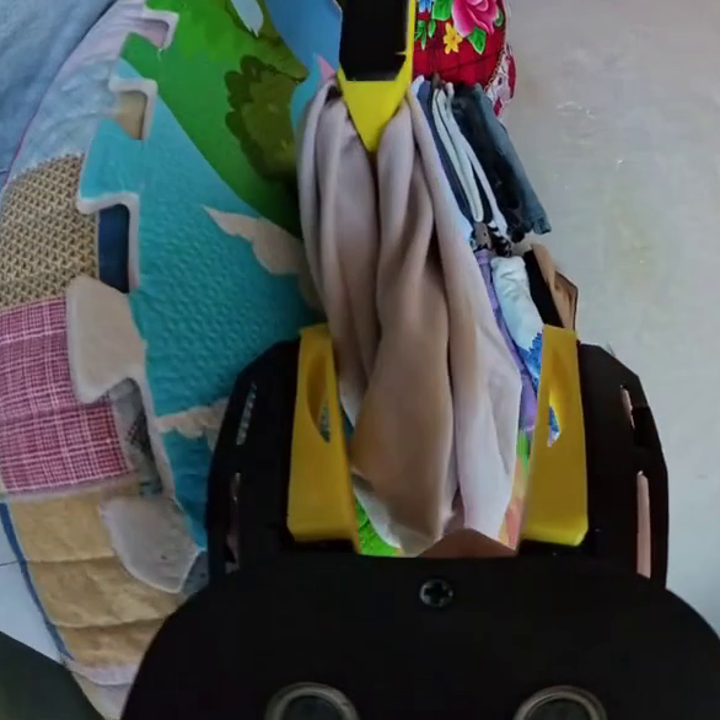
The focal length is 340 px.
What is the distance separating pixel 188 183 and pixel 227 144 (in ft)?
0.16

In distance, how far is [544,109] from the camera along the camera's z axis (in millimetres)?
820

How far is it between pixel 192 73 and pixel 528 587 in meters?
0.28

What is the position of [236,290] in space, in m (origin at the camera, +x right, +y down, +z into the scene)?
(-0.064, -0.034, 0.172)

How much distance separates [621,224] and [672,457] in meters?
0.74

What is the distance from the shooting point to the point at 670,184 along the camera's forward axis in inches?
25.29

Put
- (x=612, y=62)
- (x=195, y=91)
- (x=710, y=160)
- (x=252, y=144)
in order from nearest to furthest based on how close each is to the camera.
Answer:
(x=195, y=91)
(x=252, y=144)
(x=710, y=160)
(x=612, y=62)

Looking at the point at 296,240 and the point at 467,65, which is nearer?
the point at 296,240

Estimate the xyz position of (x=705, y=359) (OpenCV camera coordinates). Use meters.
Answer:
(0.966, 0.026, 0.648)

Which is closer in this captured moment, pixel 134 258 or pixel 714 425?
pixel 134 258

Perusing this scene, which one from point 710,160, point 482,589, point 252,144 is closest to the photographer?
point 482,589

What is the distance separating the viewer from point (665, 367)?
0.73m

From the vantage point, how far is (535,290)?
639 millimetres

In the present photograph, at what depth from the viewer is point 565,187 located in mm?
831

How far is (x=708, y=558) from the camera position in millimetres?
641

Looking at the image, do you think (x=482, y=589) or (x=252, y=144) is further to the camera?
(x=252, y=144)

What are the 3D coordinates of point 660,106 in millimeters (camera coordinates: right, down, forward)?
(899, -794, 601)

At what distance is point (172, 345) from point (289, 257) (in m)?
0.10

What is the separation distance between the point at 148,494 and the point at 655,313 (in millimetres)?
1110

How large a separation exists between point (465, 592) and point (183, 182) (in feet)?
0.66

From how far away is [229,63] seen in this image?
19.0cm

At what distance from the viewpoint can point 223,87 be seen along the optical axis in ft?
0.60

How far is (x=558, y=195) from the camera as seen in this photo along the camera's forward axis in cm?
84.7
